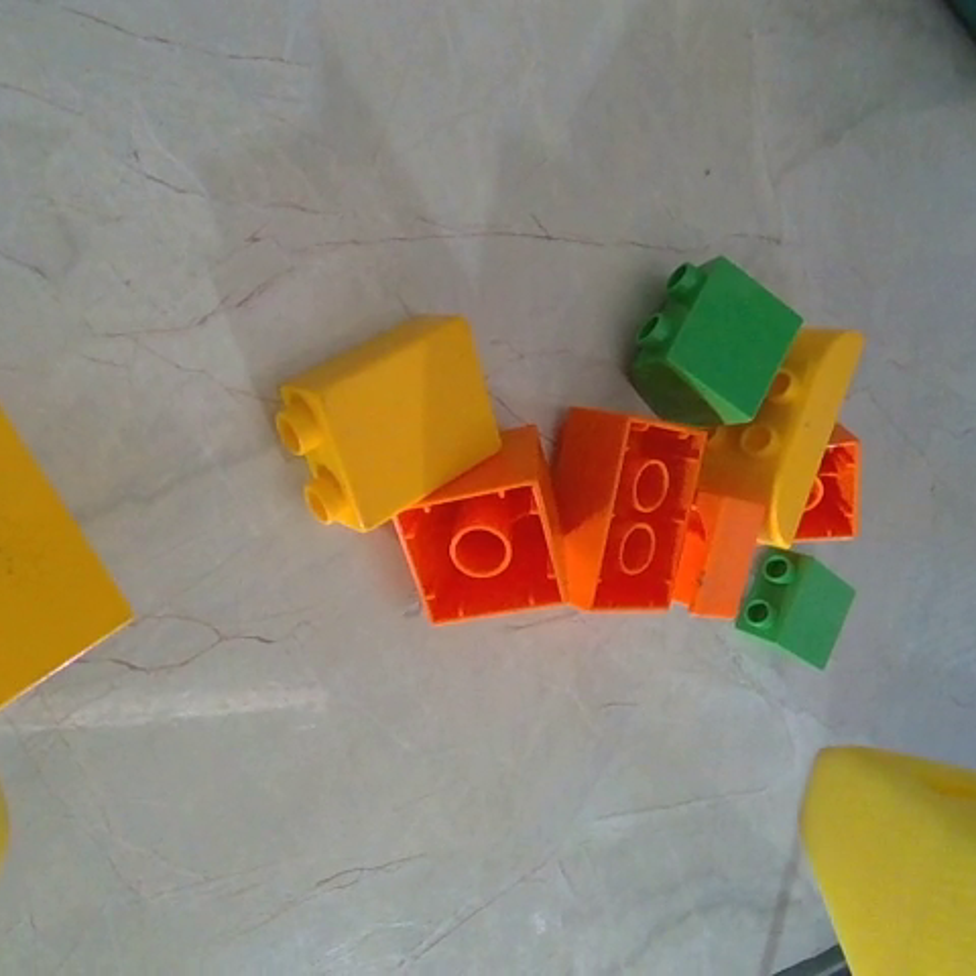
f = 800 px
Q: Which vertical edge of the picture, left or right, is furthest from the small green brick at x=794, y=606?
A: left
Q: Which of the small green brick at x=794, y=606 or the smaller yellow brick at x=387, y=415 does not have the other one to its left, from the camera's view?
A: the smaller yellow brick
Q: Explaining to a person looking back at the camera: is the smaller yellow brick at x=387, y=415 on their left or right relative to the tilted green brick at x=722, y=344?
A: right
Q: In a depth visualization where nearer surfaces are drawn brighter, which would appear darker, the small green brick at x=794, y=606 or the red-orange brick at x=478, y=550?
A: the small green brick
Q: In a horizontally mirrored copy of this shot, the tilted green brick at x=722, y=344 sits on which side of the red-orange brick at x=478, y=550, left or right?
A: left
